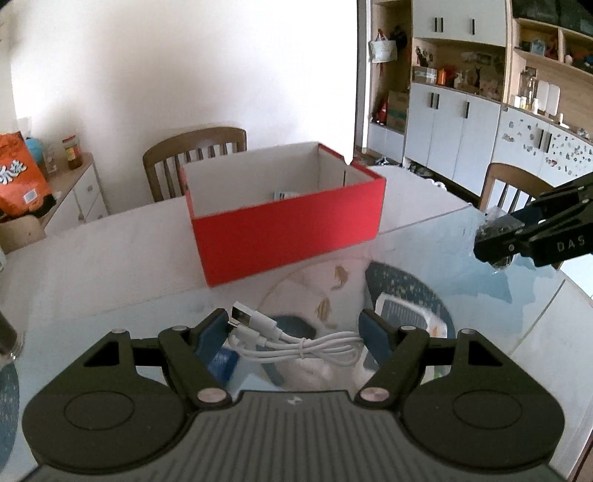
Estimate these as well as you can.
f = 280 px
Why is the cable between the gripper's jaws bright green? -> It isn't green; it's white.
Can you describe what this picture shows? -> A black gripper holds a bundled white USB cable over a table with an open red box on it, while another black gripper reaches in from the right and chairs and white cabinets stand behind.
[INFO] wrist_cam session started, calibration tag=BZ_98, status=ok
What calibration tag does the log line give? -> The calibration tag is BZ_98.
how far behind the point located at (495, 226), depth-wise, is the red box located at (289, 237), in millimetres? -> 185 millimeters
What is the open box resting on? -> The table
